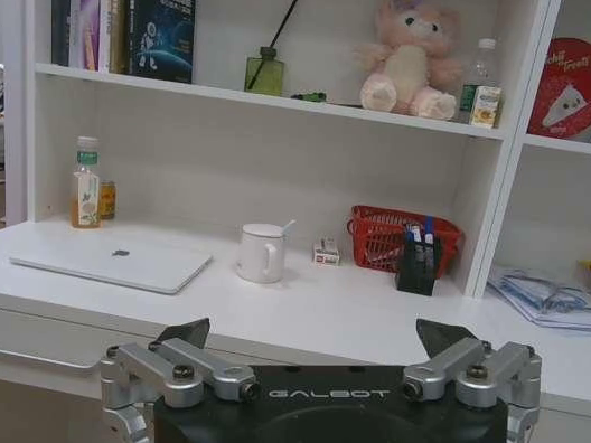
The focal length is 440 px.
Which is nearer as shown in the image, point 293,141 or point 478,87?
point 478,87

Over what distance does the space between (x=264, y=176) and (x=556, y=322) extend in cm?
72.7

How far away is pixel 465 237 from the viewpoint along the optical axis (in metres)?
0.978

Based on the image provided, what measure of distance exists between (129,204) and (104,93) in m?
0.296

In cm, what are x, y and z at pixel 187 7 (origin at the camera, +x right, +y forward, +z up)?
(-25.6, 103.8, 50.9)

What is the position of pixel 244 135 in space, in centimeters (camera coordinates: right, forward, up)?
(-13.1, 112.9, 22.0)

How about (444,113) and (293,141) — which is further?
(293,141)

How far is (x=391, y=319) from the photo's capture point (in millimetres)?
754

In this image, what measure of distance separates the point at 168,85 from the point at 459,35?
67.4cm

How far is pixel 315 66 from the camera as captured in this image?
1.072 metres

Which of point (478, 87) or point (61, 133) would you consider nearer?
point (478, 87)

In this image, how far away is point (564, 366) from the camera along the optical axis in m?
0.678

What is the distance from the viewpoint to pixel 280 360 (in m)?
0.616

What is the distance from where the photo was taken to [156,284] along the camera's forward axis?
0.724 meters

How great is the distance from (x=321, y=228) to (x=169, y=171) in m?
0.433

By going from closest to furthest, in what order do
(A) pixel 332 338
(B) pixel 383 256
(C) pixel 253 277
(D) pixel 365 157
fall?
(A) pixel 332 338, (C) pixel 253 277, (B) pixel 383 256, (D) pixel 365 157

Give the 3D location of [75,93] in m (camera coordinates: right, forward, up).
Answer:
(-0.532, 1.055, 0.311)

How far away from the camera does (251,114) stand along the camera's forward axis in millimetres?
1115

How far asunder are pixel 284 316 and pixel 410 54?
0.624 m

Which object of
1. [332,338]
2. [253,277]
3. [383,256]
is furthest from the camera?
[383,256]

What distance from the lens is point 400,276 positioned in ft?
2.880

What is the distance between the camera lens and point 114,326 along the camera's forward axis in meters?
0.631

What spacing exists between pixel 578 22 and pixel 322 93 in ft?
1.965
